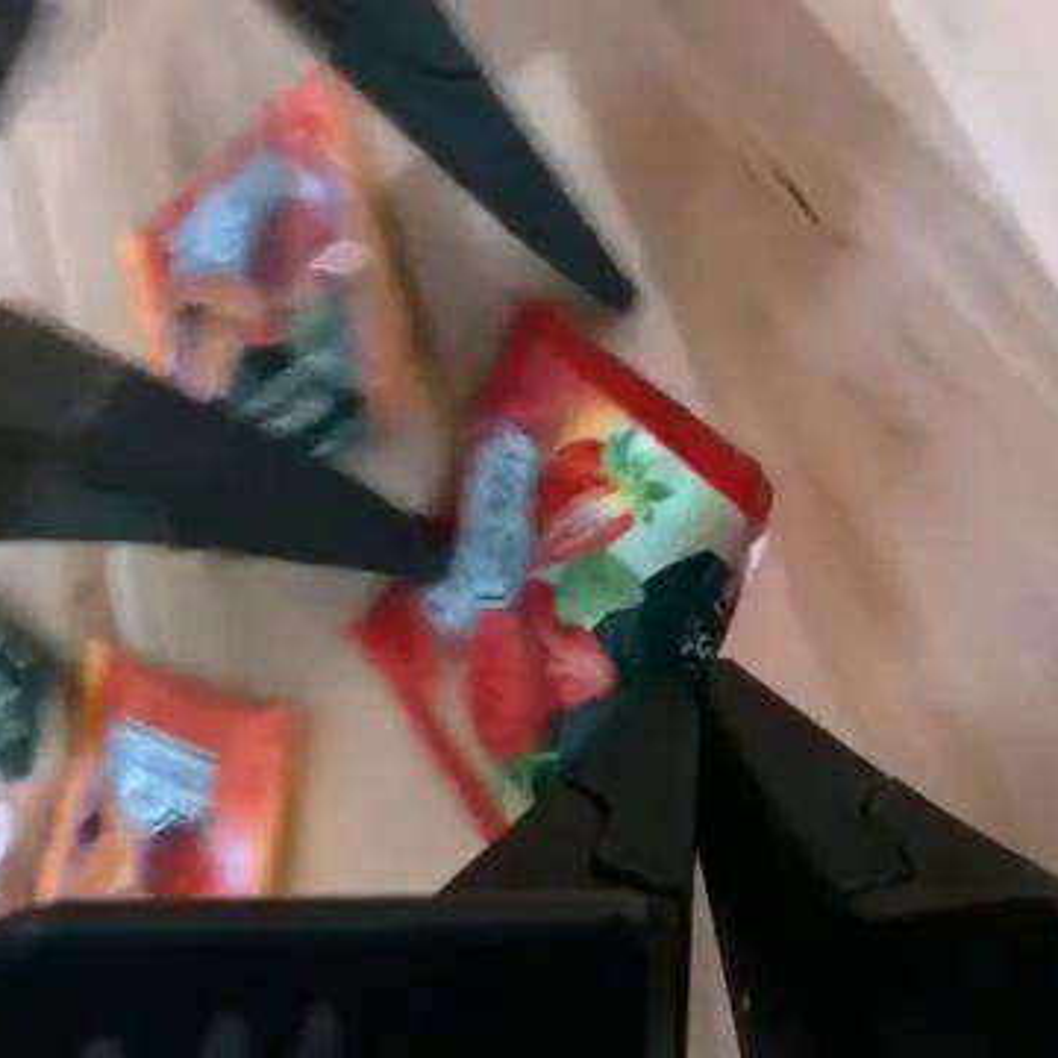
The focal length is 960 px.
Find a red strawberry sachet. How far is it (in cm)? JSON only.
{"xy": [606, 509], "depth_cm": 13.4}
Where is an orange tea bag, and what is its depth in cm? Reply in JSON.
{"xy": [174, 797], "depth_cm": 16.8}
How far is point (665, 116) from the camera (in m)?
0.14
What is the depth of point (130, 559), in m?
0.19
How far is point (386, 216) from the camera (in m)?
0.16
